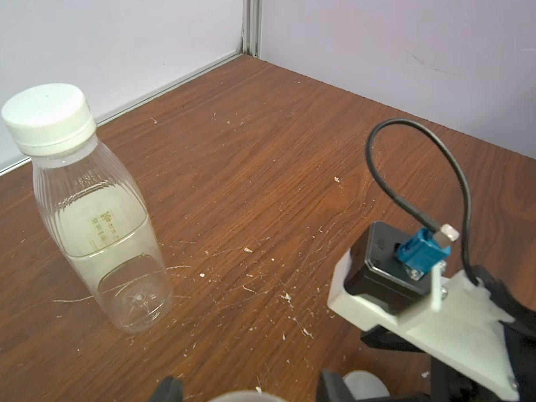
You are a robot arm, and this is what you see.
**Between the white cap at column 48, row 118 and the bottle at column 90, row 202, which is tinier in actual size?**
the white cap

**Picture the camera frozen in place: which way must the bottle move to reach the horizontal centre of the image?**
right

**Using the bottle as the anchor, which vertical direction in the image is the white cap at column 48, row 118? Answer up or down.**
up

